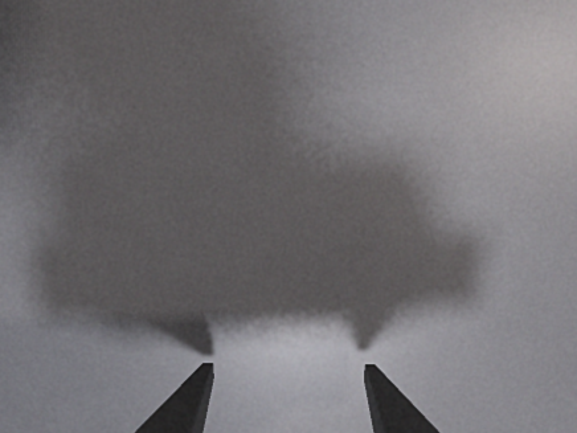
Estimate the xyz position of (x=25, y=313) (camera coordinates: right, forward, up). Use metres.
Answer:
(-0.073, 0.143, -0.027)

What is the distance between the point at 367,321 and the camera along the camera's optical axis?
0.487 ft

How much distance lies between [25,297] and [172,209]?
0.05 meters

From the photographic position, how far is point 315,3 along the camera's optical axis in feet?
0.41

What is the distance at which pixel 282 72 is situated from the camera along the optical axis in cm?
12.9

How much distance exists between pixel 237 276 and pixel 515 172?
79 millimetres

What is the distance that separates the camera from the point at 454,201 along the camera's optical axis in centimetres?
14.0

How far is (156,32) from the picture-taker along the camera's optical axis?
125 mm

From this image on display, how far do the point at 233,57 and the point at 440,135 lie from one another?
0.06 meters

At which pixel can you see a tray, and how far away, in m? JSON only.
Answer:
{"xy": [289, 203], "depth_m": 0.138}

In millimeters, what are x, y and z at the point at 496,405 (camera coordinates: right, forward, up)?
(64, 158, -58)

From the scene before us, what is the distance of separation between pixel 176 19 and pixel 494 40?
7.7 cm

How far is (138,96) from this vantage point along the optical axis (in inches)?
5.08

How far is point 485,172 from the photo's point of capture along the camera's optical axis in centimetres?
13.8

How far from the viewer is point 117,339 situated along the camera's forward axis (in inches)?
5.78
